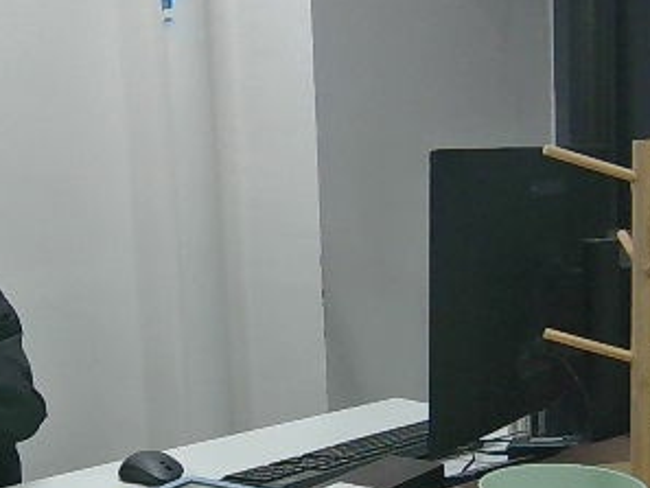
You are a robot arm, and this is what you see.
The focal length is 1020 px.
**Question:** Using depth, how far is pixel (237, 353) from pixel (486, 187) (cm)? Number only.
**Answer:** 182.6

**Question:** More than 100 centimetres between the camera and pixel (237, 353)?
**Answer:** yes

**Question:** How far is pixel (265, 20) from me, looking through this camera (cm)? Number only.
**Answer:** 272.2

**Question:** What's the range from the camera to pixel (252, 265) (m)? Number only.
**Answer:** 2.816

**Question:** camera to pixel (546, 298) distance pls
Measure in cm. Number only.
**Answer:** 128.7

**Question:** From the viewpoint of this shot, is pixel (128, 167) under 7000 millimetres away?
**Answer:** yes

